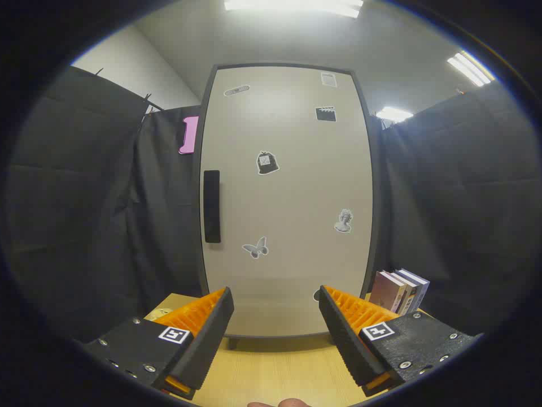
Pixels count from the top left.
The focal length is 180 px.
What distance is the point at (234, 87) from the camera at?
~0.335 m
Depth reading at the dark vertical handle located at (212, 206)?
~0.318 m
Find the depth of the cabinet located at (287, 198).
~0.342 m
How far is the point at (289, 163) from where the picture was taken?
~0.339 m
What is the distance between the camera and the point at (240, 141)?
~0.337 m
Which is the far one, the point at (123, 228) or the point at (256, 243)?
the point at (123, 228)
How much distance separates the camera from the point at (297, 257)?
~0.347 m
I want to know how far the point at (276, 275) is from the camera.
~0.349 m
